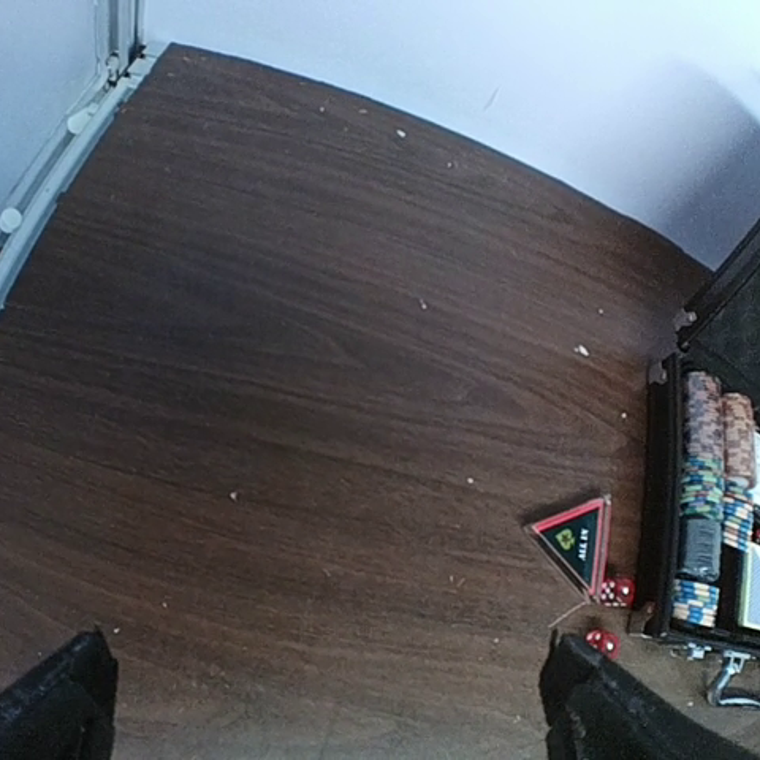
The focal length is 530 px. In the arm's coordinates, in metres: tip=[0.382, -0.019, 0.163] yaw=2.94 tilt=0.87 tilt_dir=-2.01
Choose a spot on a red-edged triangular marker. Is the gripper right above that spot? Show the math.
Red-edged triangular marker: pixel (572, 537)
Spot straight below the gripper: (240, 635)
Error right in the picture ≈ 0.193 m
Error up in the picture ≈ 0.049 m
Picture right, in the arm's axes = (cos(yaw), sin(yaw)) = (cos(2.94), sin(2.94)) = (-0.980, 0.200)
Picture up, in the arm's axes = (-sin(yaw), cos(yaw)) = (-0.200, -0.980)
Move = error right · picture right + error up · picture up = 0.193 · (-0.980, 0.200) + 0.049 · (-0.200, -0.980) = (-0.199, -0.009) m
New position = tip + move = (0.382, -0.019) + (-0.199, -0.009) = (0.183, -0.028) m
Distance to move = √((-0.199)² + (-0.009)²) = 0.199 m
Lined up (within 0.02 m)? 0.199 ≥ 0.02, so no
